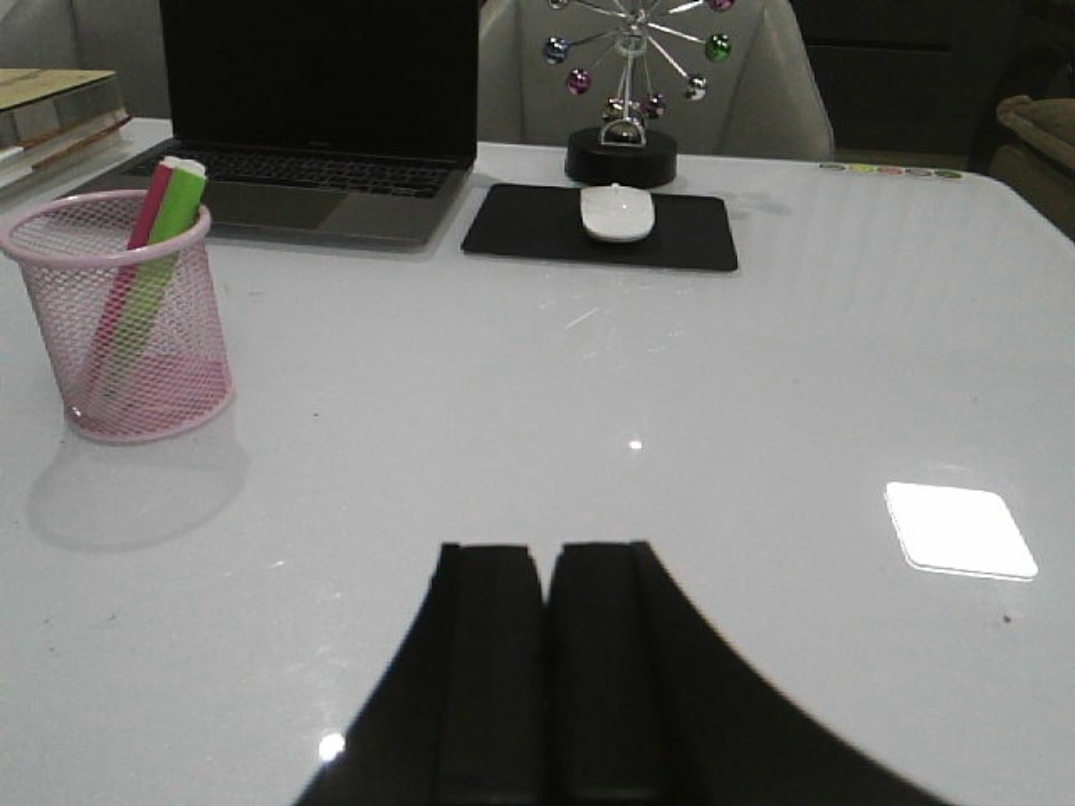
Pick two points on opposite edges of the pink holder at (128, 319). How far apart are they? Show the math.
Physical span ~ 12.9 cm
Edge pixels: (100, 194), (133, 442)
Span in pixels = sqrt((133 - 100)**2 + (442 - 194)**2) = 250 px
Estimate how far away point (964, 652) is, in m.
0.31
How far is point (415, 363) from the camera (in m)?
0.48
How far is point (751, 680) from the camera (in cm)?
8.3
